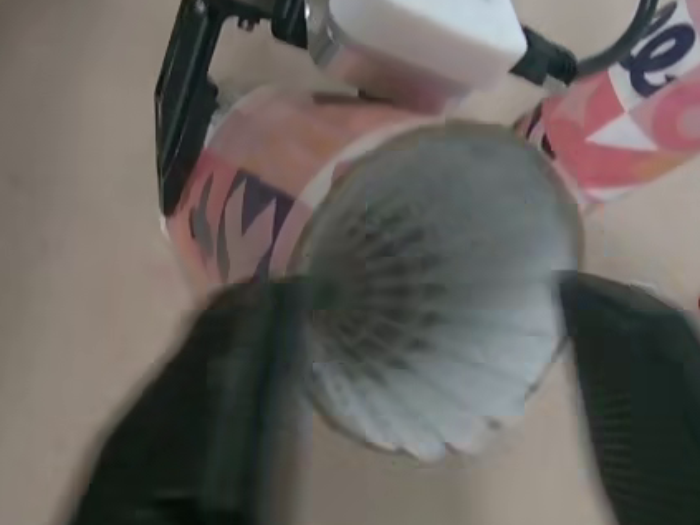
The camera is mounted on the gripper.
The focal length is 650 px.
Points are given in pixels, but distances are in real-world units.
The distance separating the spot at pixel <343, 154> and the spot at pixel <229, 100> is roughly 3 inches.
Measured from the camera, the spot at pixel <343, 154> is 5 inches away.
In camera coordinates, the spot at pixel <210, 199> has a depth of 7 inches.
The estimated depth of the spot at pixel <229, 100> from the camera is 8 inches.
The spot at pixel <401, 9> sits 5 inches from the camera.
